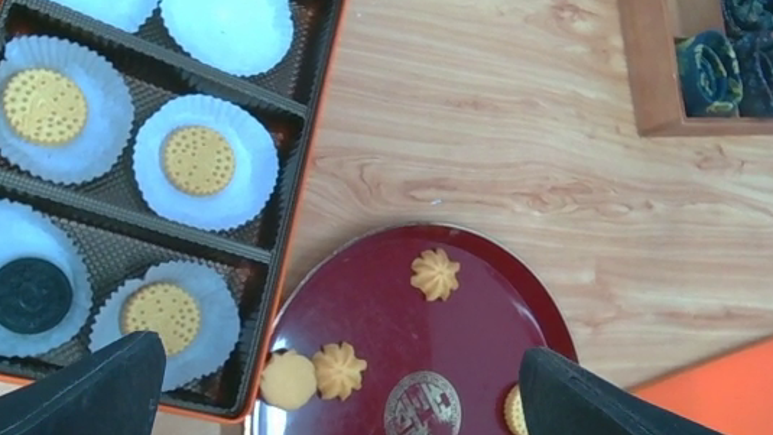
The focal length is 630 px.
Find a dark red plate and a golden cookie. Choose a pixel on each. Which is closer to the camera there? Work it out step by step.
Dark red plate: at (458, 337), depth ≈ 51.0 cm
Golden cookie: at (42, 94), depth ≈ 37.9 cm
Depths: 37.9 < 51.0
Closer: golden cookie
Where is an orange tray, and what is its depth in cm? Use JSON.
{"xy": [752, 393], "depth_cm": 66.5}
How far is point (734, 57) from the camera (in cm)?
61.8
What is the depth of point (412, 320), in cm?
49.2
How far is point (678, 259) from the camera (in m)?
0.641
